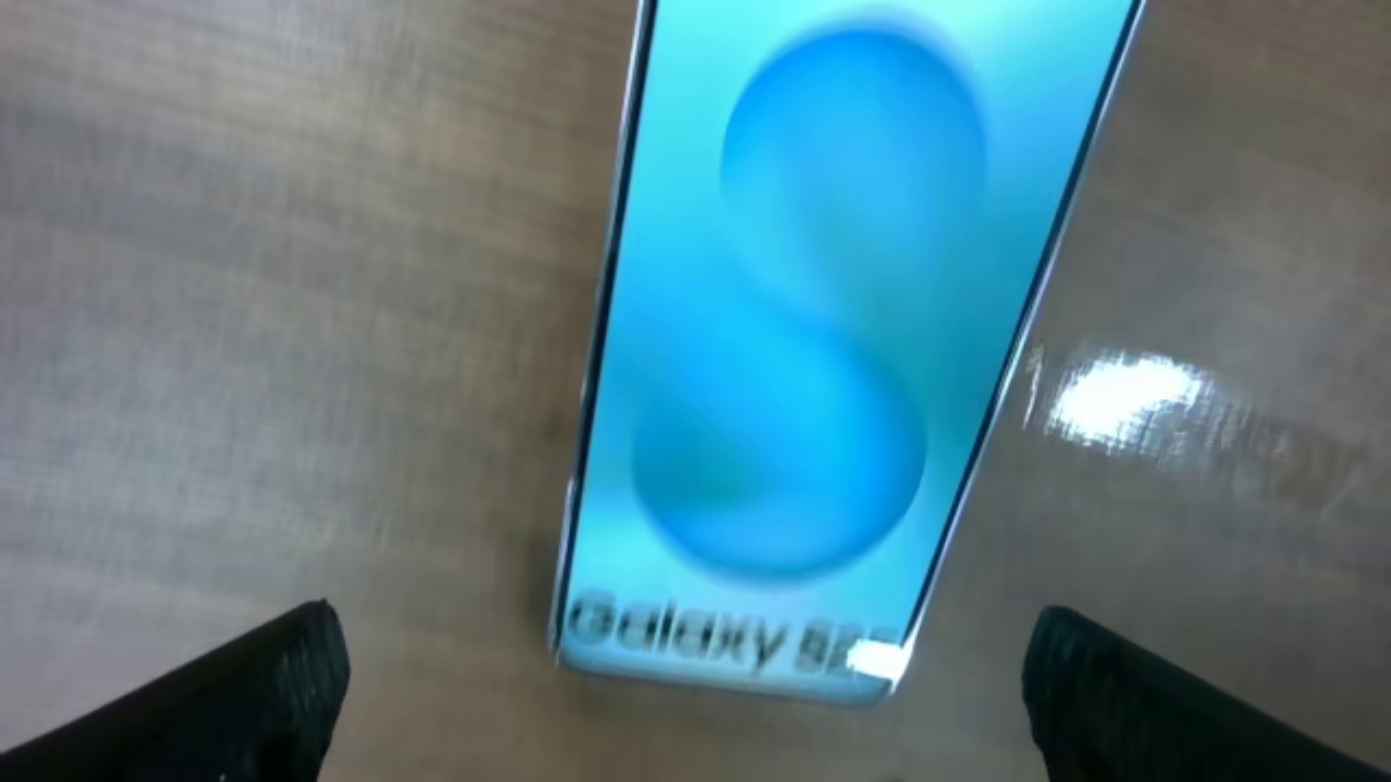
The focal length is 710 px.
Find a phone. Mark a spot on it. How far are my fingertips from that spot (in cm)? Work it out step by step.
Where the fingertips would meet: pixel (689, 641), depth ≈ 9.5 cm
Phone: pixel (857, 131), depth ≈ 10.4 cm
Ahead = object depth - fingertip depth = 10.4 - 9.5 = 0.9 cm
Right of the fingertips ≈ 2.5 cm
Down from the fingertips ≈ -7.2 cm
Total distance = √(ahead² + right² + down²) = √(0.9² + 2.5² + (-7.2)²) = 7.7 cm
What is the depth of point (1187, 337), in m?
0.13
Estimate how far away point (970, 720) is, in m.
0.16
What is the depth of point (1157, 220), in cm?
12.1
